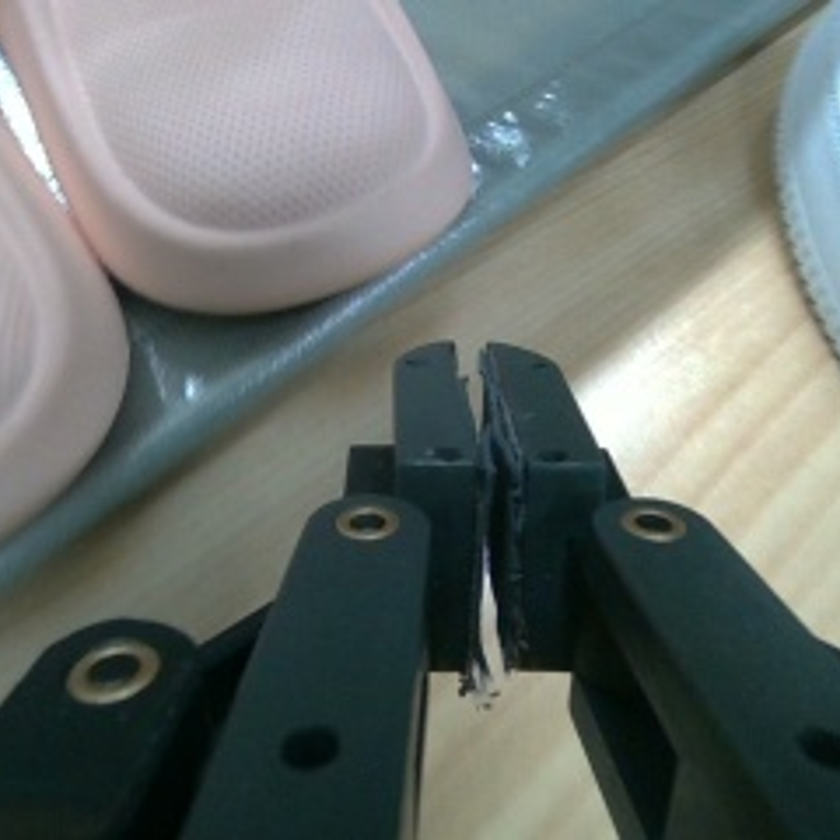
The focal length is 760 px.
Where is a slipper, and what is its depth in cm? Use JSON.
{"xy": [246, 124], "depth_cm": 15.7}
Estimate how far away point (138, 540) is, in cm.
15.1
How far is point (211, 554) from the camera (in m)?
0.15
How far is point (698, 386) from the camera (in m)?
0.17
